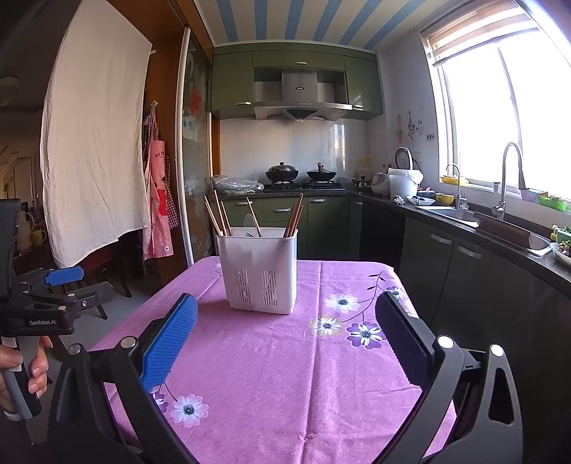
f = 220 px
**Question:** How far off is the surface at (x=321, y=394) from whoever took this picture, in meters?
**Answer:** 0.225 meters, roughly.

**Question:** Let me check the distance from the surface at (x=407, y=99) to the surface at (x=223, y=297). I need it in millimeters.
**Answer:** Roughly 2154 millimeters.

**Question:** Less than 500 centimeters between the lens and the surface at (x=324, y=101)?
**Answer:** yep

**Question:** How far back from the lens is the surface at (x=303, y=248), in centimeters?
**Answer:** It's roughly 204.2 centimeters from the lens.

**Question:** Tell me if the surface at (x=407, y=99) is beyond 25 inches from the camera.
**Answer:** yep

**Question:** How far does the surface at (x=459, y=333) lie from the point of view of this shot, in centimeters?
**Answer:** It's 61.4 centimeters away.

